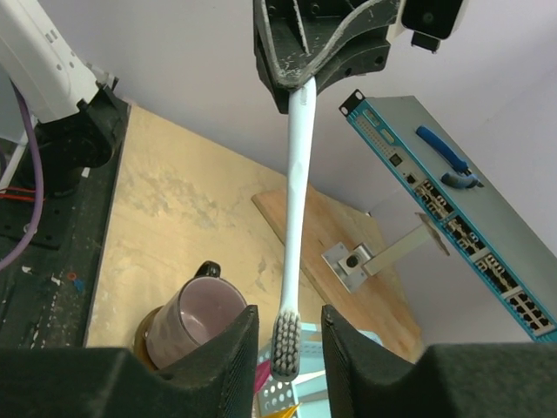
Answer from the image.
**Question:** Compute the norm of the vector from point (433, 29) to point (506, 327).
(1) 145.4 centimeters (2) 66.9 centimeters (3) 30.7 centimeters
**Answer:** (2) 66.9 centimeters

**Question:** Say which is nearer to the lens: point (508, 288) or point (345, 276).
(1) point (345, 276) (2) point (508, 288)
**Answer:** (2) point (508, 288)

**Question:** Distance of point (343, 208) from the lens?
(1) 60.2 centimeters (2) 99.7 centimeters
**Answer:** (2) 99.7 centimeters

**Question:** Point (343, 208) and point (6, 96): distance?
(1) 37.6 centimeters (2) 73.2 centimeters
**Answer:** (2) 73.2 centimeters

